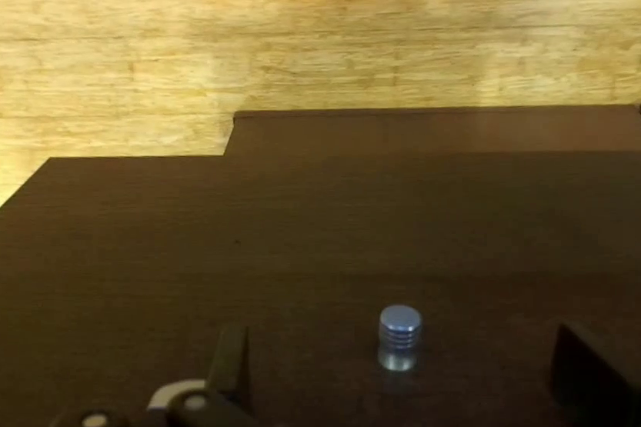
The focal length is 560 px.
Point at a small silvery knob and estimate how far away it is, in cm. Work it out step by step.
Position in the image: (401, 320)
Edges: (398, 370), (400, 305)
Apparent size = √((400 − 398)² + (370 − 305)²) = 65 px
Actual size ≈ 2.0 cm
Depth = focal length × actual size / apparent size = 560 × 2.0 / 65 = 17.2 cm
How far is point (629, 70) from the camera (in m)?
0.977
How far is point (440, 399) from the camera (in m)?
0.161
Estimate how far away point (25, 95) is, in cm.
103.7
